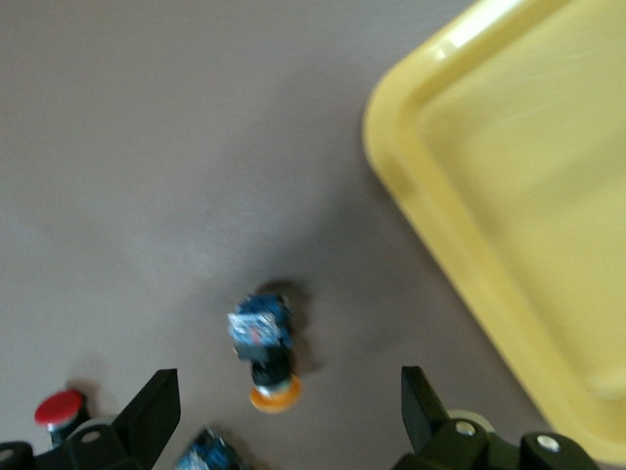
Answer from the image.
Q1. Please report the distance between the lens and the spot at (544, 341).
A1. The depth is 8.9 inches.

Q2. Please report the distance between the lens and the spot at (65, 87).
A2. The depth is 9.6 inches.

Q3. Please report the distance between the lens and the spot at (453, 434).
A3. The depth is 4.0 inches.

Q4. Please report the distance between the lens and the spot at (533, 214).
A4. The depth is 8.1 inches.

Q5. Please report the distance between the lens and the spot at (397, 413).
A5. The depth is 11.3 inches.

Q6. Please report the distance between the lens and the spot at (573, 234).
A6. The depth is 8.1 inches.

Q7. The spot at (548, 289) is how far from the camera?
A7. The depth is 8.6 inches.

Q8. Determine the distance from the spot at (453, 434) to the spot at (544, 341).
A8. 6.3 inches or so.

